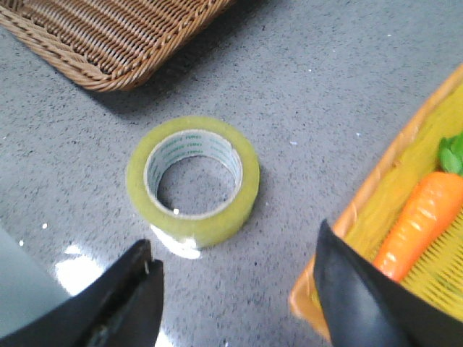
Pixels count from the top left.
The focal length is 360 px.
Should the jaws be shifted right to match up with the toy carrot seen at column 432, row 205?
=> yes
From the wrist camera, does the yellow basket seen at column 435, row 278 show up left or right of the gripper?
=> right
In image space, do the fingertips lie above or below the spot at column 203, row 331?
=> above
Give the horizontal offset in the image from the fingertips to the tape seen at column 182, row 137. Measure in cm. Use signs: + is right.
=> -4.6
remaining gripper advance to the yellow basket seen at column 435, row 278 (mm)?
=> 154
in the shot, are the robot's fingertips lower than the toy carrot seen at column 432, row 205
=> yes
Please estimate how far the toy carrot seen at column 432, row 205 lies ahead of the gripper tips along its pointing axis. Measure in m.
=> 0.168
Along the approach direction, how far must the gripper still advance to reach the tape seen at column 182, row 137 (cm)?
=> 20.6
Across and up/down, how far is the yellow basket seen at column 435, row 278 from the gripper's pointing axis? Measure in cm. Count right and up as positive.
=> 17.0, -12.6
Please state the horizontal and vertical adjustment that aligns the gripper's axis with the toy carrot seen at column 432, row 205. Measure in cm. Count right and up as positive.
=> 16.3, -6.4
